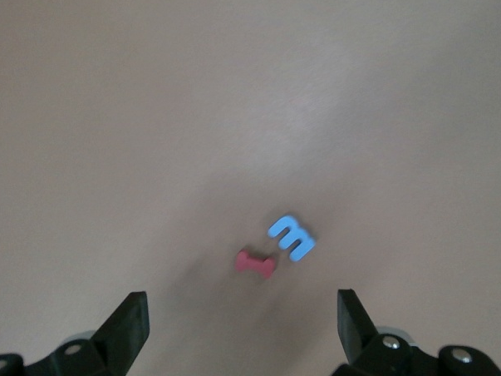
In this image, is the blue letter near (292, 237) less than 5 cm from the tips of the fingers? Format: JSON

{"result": false}

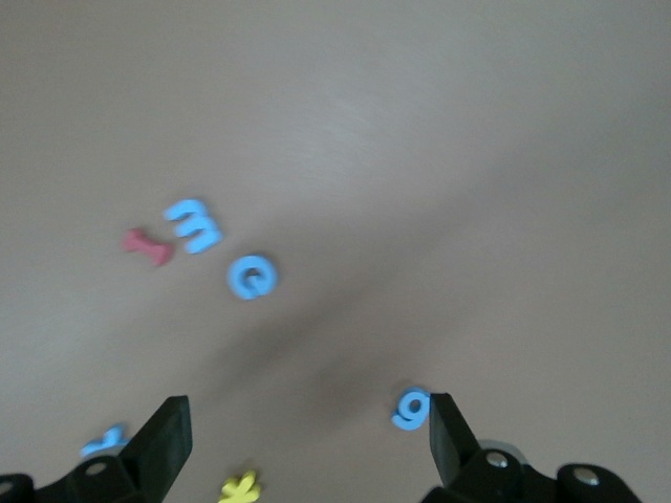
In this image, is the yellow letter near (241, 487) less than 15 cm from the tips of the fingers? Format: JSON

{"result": false}

